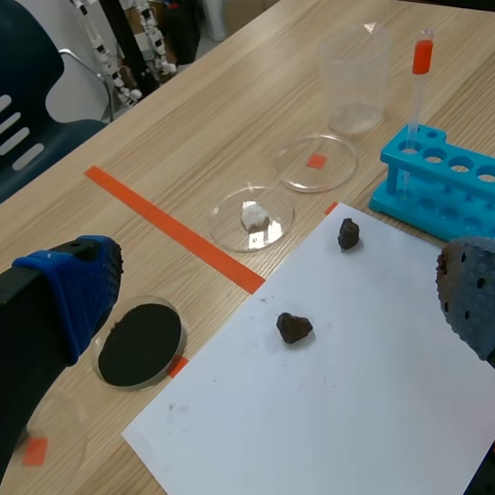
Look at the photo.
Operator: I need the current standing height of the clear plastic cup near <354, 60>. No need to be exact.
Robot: Its top is 92 mm up.
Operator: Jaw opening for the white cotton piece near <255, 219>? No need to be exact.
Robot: I'd estimate 28 mm.
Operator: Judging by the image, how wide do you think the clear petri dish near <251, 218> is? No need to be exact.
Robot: Close to 91 mm.
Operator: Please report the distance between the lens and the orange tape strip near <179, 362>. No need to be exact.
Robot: Approximately 349 mm.
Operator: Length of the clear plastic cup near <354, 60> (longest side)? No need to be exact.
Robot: Approximately 115 mm.
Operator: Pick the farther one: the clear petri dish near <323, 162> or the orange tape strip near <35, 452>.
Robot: The clear petri dish is further.
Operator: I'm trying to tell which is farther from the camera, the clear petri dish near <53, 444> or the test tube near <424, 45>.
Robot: The clear petri dish, it's more distant.
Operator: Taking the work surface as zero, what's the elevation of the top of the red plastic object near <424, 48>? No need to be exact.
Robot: It reaches 155 mm.
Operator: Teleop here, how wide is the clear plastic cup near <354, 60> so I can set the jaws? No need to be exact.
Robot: Roughly 68 mm.
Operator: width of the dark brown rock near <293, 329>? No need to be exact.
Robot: The dark brown rock near <293, 329>: about 24 mm.
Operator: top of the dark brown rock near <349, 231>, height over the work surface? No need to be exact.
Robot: Its top is 21 mm up.
